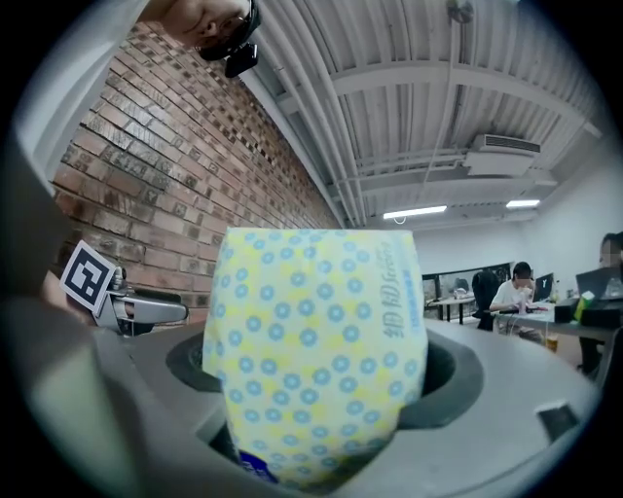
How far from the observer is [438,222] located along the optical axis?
2.643 meters

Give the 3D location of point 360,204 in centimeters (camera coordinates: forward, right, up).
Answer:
(254.0, 87.5, 76.1)

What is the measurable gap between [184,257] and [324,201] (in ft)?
6.427

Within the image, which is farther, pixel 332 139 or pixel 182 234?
pixel 332 139

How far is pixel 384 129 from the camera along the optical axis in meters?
1.490

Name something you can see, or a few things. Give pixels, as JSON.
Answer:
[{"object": "tissue pack", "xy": [316, 349]}]

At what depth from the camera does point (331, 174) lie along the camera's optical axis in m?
1.796

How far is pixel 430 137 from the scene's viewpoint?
4.518ft

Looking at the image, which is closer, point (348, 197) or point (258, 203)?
point (258, 203)

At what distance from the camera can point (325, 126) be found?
1157 millimetres

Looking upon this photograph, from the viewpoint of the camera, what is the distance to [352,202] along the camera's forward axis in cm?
240.5

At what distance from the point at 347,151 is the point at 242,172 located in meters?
1.318

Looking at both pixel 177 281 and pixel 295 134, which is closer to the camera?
pixel 177 281

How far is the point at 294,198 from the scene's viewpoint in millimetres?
1239

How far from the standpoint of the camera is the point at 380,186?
7.422 feet

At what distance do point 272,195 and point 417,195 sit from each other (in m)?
2.878

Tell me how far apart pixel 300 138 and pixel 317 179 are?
0.581m

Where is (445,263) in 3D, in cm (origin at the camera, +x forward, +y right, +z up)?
(279.8, 317.5, -39.4)
